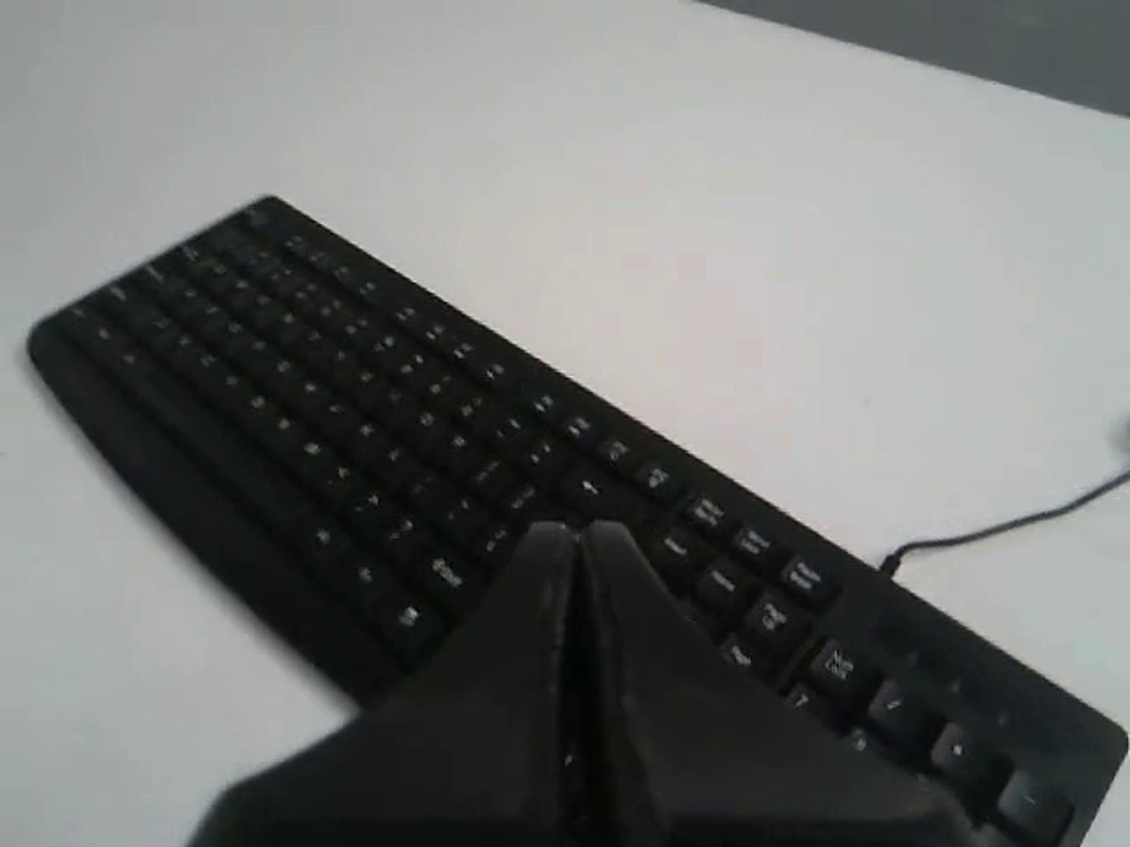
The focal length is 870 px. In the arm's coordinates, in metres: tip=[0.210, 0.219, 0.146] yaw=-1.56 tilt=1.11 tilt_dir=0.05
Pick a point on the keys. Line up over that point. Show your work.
Keys: pixel (318, 373)
Going straight down, the gripper lands: below the image
Gap right in the image ~ -0.113 m
Gap up in the image ~ 0.195 m
Image right, in the arm's axes = (cos(yaw), sin(yaw)) = (cos(-1.56), sin(-1.56)) = (0.011, -1.000)
Image up, in the arm's axes = (-sin(yaw), cos(yaw)) = (1.000, 0.011)
Move = gap right * image right + gap up * image up = -0.113 * (0.011, -1.000) + 0.195 * (1.000, 0.011) = (0.194, 0.115) m
Goal = tip + move = (0.210, 0.219) + (0.194, 0.115) = (0.404, 0.334) m
Length of the move = sqrt(0.194**2 + 0.115**2) = 0.226 m
Lined up before moving (within 0.02 m)? 0.226 >= 0.02, so no
